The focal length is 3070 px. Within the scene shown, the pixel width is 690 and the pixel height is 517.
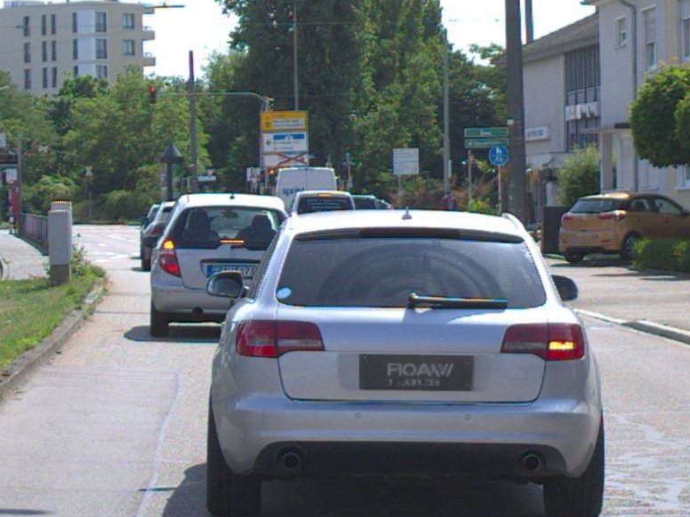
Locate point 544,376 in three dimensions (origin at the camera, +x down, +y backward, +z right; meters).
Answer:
(0.51, -13.26, 0.86)

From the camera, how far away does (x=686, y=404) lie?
22.7 meters

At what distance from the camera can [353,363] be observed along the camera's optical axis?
1319 cm

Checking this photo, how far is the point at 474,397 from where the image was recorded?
13206 millimetres

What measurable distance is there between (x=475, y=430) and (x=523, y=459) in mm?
286

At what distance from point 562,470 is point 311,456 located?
1085 mm

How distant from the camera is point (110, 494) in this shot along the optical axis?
15.7 metres

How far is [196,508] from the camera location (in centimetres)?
1506

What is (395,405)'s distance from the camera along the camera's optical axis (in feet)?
43.3

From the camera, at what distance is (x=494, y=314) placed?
13.3m

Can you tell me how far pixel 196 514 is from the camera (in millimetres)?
14695

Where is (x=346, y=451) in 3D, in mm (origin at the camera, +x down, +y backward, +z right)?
(817, -13115, 8)

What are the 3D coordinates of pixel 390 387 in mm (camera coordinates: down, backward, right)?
(550, -13158, 194)

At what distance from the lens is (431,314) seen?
13243 mm

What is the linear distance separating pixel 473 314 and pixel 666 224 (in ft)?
174
